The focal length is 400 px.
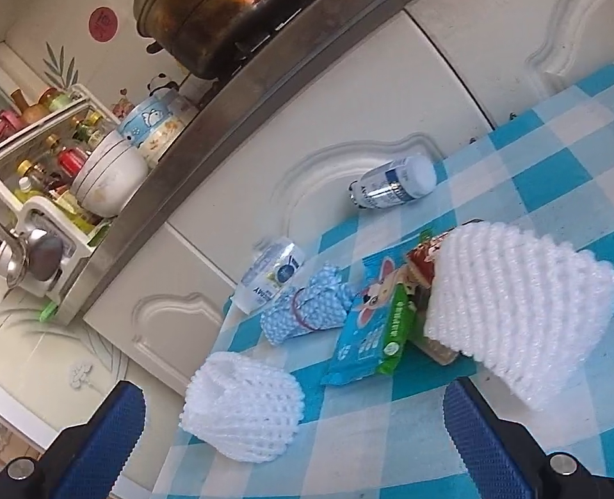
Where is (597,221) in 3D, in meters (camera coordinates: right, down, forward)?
(0.177, -0.020, 0.194)

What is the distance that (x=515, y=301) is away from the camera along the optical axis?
0.14 m

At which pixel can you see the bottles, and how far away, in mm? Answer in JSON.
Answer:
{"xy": [273, 268], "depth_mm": 436}

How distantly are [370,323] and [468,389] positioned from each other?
16.9cm

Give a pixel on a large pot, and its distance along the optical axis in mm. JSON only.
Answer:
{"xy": [218, 0], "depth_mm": 482}

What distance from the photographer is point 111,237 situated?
0.55 metres

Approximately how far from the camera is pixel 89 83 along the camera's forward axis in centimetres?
97.5

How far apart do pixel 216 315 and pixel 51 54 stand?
1.00 metres

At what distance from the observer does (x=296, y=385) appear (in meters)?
0.27

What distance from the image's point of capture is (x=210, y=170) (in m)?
0.47

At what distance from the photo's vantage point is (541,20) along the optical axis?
0.29 meters

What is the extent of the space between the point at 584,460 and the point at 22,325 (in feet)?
3.18

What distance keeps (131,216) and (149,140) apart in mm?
211

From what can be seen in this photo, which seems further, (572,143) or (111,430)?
(572,143)

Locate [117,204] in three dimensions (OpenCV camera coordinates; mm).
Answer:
(-295, -75, 565)

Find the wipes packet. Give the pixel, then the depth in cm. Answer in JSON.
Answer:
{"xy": [365, 332], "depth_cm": 26.4}

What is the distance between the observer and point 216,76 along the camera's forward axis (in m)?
0.63

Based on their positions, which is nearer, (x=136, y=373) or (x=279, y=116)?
(x=279, y=116)

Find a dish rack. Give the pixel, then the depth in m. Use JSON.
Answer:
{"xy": [38, 204], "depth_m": 0.562}

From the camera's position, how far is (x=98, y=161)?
1.739 ft

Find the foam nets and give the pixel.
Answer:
[244, 413]

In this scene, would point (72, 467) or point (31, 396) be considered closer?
point (72, 467)
